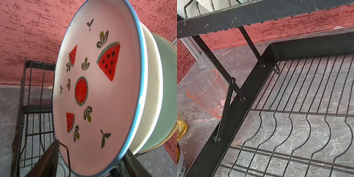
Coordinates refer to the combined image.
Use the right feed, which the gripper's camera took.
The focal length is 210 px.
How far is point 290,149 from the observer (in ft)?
1.146

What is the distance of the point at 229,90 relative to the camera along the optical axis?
406mm

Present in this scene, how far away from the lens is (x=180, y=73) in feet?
2.816

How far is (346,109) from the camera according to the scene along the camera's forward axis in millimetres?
361

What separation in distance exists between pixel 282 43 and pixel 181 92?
40.2 centimetres

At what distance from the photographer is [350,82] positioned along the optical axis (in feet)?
1.286

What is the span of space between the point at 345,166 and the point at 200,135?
35.7 cm

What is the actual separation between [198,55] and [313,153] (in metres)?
0.715

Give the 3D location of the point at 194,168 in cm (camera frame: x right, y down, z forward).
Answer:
(-11.8, 12.8, 35.4)

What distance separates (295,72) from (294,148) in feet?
0.606

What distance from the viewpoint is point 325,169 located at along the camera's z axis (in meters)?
0.311

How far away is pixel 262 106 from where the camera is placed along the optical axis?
45.3cm

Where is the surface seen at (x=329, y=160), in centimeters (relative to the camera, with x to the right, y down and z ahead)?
(10.1, 10.6, 31.8)

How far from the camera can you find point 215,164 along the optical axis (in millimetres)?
387
